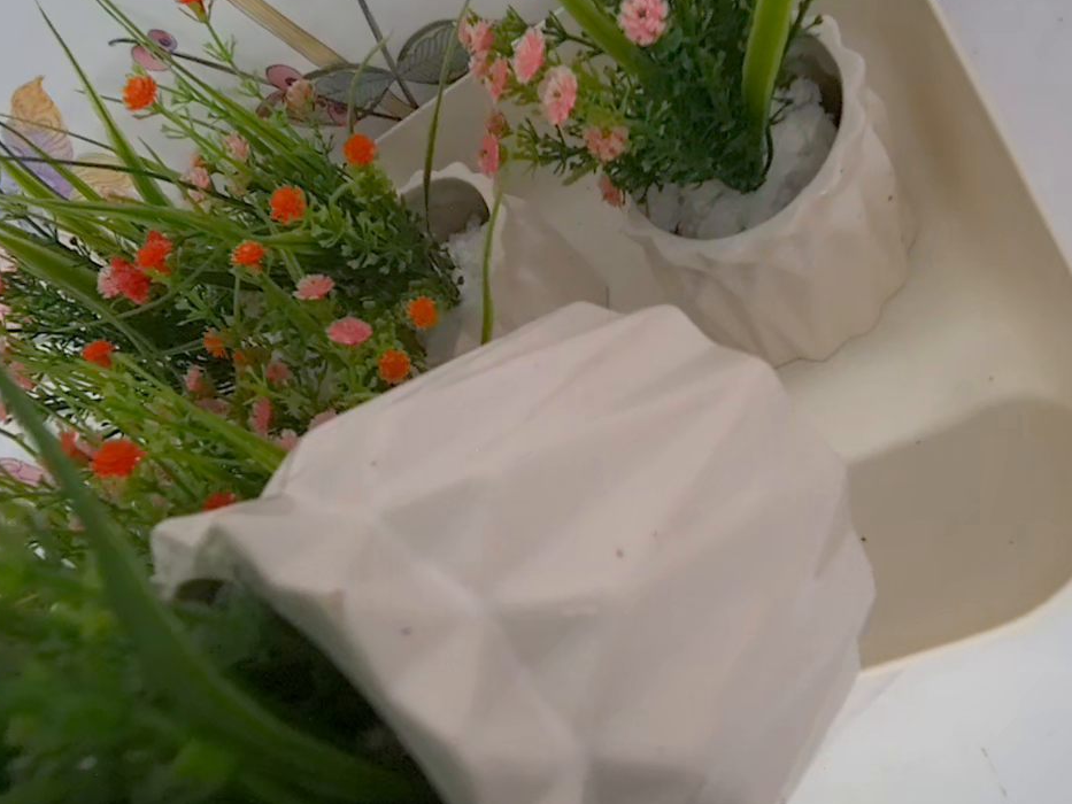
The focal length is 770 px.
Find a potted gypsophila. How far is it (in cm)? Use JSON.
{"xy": [684, 89], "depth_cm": 19.7}
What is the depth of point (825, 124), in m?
0.229
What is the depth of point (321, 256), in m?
0.208
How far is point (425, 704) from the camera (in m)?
0.074
